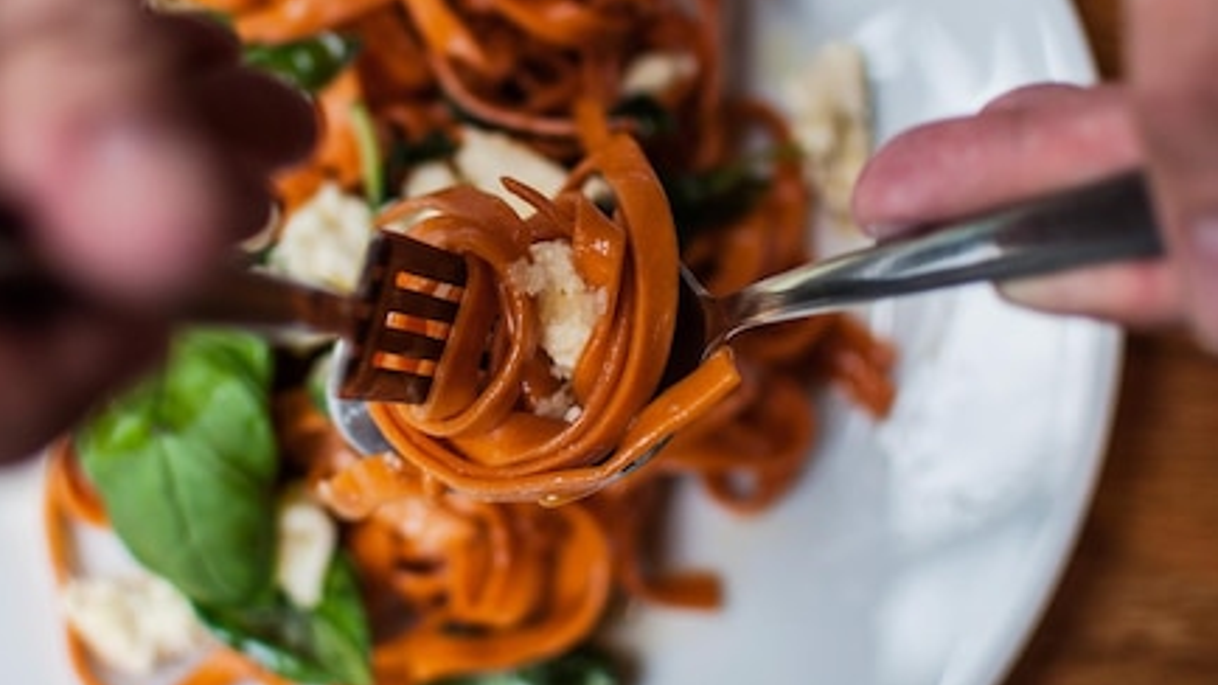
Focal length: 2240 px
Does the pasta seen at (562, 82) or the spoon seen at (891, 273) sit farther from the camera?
The pasta.
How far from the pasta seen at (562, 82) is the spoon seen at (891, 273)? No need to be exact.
About 0.17 m.
